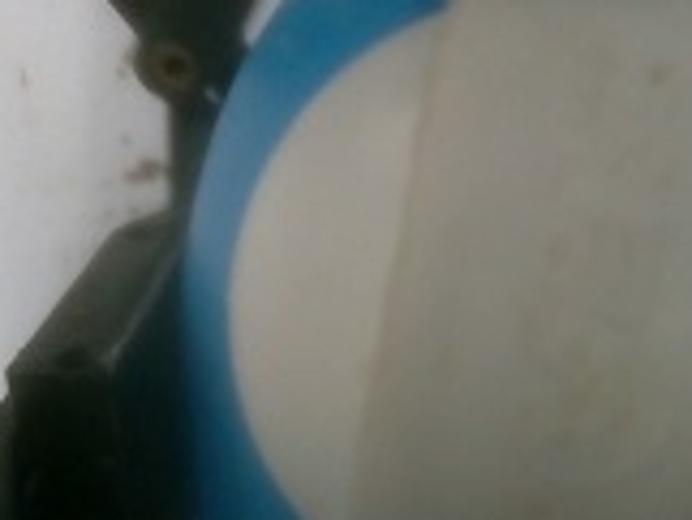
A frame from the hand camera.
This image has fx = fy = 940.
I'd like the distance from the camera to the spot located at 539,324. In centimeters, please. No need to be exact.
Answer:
6 centimeters
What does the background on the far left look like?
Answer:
A pale surface with brownish marks
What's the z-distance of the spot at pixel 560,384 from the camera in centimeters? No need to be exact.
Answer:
6 centimeters
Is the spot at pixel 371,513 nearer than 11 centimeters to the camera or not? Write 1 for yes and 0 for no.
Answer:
1
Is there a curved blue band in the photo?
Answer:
Yes, a curved blue band is visible.
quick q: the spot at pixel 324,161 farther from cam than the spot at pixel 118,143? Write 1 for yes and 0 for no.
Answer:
0
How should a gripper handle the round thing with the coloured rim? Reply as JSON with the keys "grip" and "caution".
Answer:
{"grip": "hold it gently by the rim", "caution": "keep it level and avoid squeezing hard"}
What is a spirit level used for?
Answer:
A spirit level is used to check whether a surface is perfectly horizontal or vertical.
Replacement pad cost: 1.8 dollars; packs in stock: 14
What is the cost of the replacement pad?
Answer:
1.8 dollars
